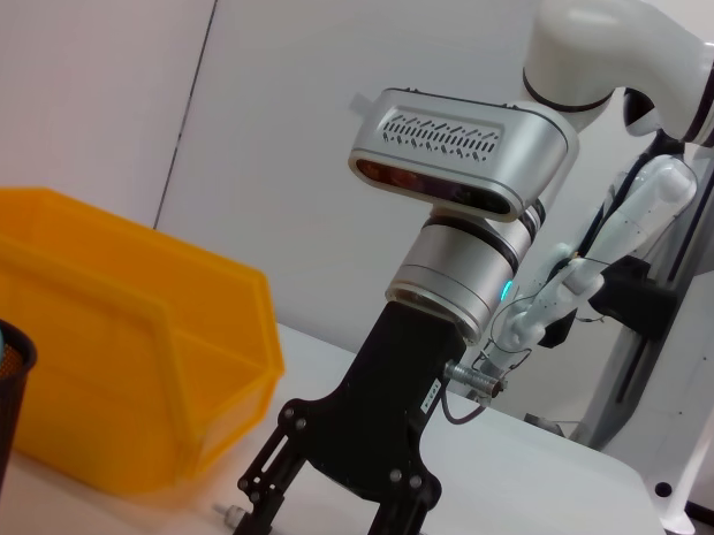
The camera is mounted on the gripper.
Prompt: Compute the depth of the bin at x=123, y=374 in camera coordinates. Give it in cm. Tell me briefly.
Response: In camera coordinates, the bin at x=123, y=374 has a depth of 36.3 centimetres.

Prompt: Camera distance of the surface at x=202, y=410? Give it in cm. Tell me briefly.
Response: The z-distance from the camera to the surface at x=202, y=410 is 48.3 centimetres.

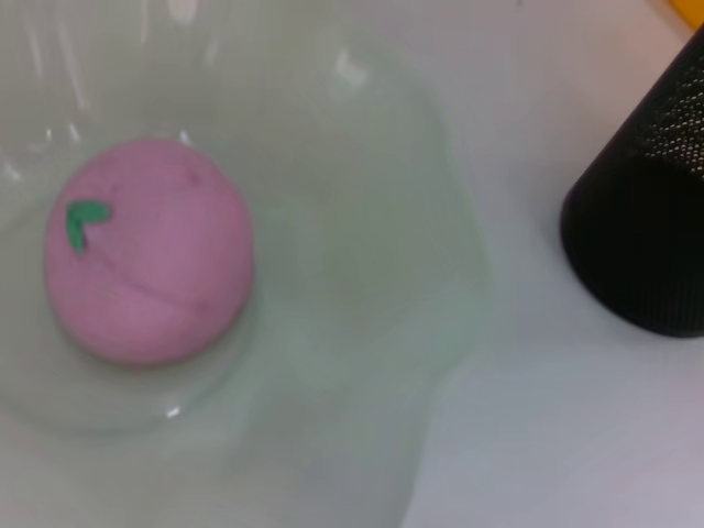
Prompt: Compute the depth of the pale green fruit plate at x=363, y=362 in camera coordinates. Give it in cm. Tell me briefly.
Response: In camera coordinates, the pale green fruit plate at x=363, y=362 has a depth of 22.6 centimetres.

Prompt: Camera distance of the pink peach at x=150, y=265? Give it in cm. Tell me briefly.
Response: The z-distance from the camera to the pink peach at x=150, y=265 is 18.6 centimetres.

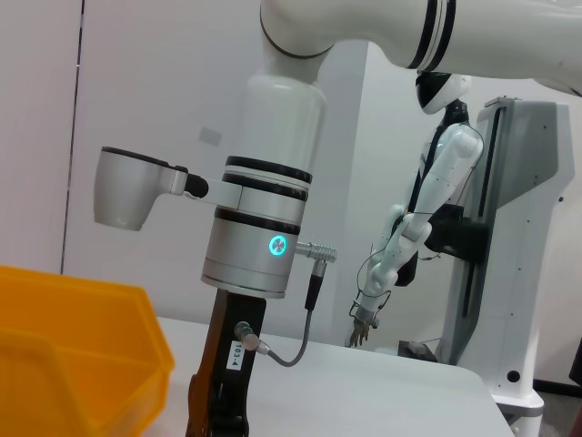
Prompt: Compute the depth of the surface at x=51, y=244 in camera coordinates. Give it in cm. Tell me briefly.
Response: In camera coordinates, the surface at x=51, y=244 has a depth of 79.5 centimetres.

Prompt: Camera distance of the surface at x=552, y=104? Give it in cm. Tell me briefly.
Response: The z-distance from the camera to the surface at x=552, y=104 is 187.5 centimetres.

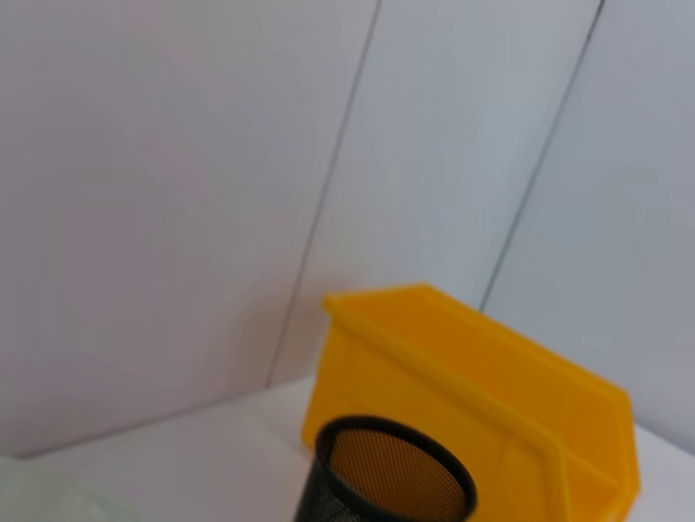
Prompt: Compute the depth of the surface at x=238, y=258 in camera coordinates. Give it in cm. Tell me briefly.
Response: In camera coordinates, the surface at x=238, y=258 has a depth of 46.6 centimetres.

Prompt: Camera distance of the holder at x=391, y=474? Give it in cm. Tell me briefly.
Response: The z-distance from the camera to the holder at x=391, y=474 is 37.0 centimetres.

